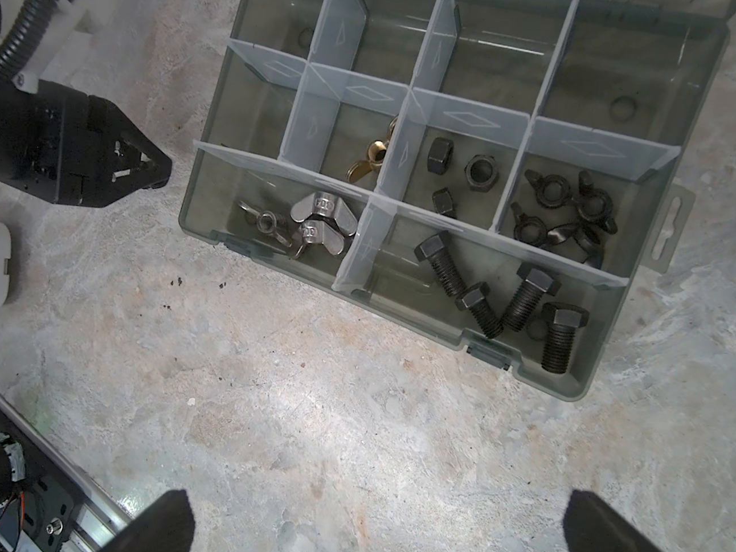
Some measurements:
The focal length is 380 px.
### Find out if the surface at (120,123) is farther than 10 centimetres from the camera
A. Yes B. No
A.

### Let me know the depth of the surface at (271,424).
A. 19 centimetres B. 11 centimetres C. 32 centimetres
C.

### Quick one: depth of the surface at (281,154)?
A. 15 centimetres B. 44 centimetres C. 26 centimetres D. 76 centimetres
C.

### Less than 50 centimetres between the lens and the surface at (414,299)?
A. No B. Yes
B.

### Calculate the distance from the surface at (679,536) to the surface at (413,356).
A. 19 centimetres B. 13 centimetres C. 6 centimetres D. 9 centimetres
A.

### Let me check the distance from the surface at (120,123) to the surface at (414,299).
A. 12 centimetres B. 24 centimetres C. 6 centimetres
B.

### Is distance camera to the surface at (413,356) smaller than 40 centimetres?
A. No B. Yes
B.

